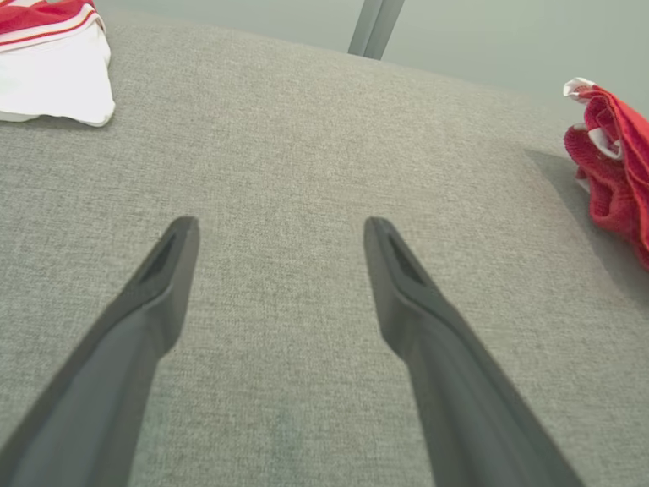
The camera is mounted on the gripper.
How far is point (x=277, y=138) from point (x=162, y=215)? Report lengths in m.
About 0.094 metres.
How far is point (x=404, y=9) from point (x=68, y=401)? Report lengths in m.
About 0.703 metres.
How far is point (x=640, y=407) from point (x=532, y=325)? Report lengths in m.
About 0.055 metres.
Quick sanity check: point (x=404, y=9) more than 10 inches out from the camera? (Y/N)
Y.
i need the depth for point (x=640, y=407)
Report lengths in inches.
About 8.0 inches.
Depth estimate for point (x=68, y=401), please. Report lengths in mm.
About 59 millimetres.
